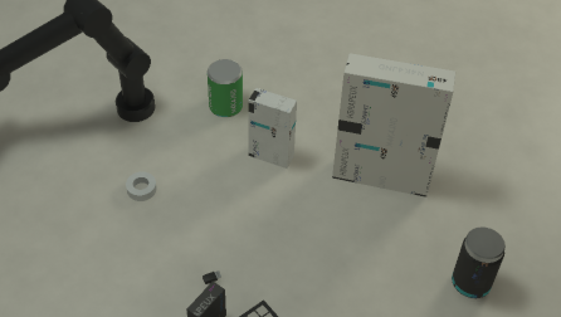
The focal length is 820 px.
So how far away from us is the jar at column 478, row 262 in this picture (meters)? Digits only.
1.42

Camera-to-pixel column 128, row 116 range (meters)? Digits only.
1.74

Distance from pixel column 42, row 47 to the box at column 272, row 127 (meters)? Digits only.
0.47

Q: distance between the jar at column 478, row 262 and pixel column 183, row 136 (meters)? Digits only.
0.66

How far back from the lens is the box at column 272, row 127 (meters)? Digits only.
1.60

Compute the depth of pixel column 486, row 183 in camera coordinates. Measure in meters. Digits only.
1.67

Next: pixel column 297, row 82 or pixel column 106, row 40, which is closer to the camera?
pixel column 106, row 40

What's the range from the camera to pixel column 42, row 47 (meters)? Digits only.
1.52

